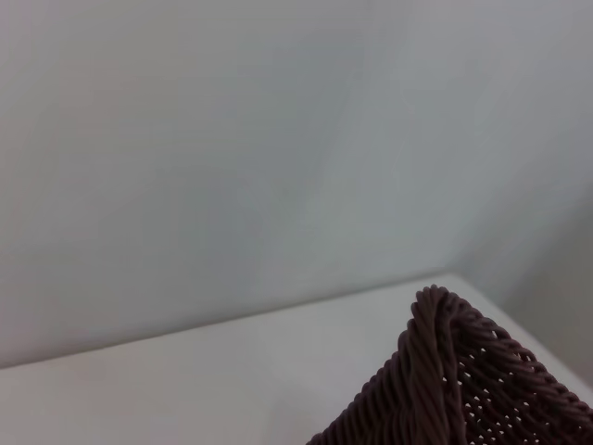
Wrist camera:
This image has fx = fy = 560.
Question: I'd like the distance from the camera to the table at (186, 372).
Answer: It's about 45.9 cm away.

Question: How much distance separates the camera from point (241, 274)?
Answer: The depth is 50.6 cm.

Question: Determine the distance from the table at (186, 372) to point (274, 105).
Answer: About 22.5 cm apart.

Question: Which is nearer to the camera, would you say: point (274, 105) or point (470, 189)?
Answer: Closer: point (274, 105)

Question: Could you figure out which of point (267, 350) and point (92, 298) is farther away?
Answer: That would be point (267, 350).

